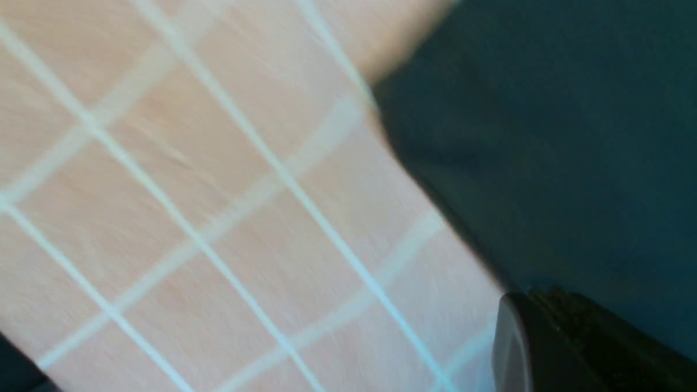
In this image, the depth of the point at (86,176) is roughly 169mm.
In camera coordinates, the point at (295,85) has a depth of 170mm.
The distance between the lens and the point at (656,106) is 186mm.
